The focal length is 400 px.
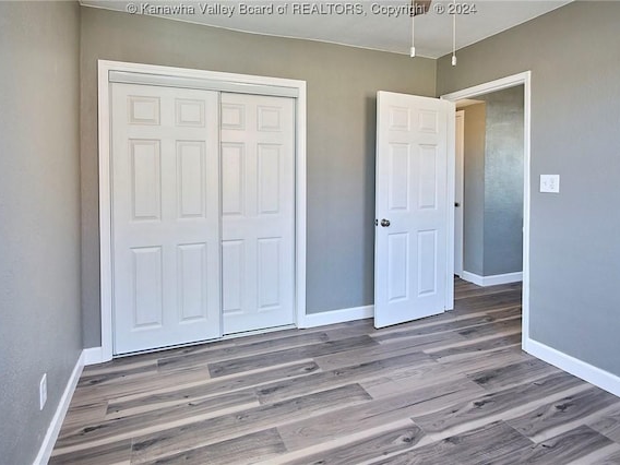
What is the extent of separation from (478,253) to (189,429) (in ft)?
13.0

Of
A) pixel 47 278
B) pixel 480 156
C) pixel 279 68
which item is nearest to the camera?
pixel 47 278

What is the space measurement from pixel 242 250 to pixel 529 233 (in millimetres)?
2139

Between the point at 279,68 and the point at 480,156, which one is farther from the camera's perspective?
the point at 480,156

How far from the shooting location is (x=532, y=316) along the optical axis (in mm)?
2933

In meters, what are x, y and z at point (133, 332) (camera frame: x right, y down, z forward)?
(-1.28, 0.72, 2.86)

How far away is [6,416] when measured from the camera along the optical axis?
129 cm

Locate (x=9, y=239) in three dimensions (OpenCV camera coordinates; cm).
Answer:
(-102, 2, 133)

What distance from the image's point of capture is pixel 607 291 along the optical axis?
2455mm

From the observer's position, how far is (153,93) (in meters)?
2.77

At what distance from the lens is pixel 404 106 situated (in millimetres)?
3382

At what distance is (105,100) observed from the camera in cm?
263

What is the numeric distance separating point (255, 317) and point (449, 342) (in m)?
1.55

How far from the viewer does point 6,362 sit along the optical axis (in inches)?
51.0

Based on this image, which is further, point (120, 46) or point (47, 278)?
point (120, 46)

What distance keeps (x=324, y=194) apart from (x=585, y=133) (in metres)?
1.84

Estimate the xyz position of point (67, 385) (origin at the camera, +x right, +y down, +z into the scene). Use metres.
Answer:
(-1.36, 0.86, 2.20)

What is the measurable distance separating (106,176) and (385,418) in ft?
7.55

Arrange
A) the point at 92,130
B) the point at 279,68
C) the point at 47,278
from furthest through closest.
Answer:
1. the point at 279,68
2. the point at 92,130
3. the point at 47,278

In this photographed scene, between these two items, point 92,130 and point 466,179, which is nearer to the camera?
point 92,130

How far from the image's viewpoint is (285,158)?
3.26 m

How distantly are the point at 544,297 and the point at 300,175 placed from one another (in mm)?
2001

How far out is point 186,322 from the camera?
3.01 m
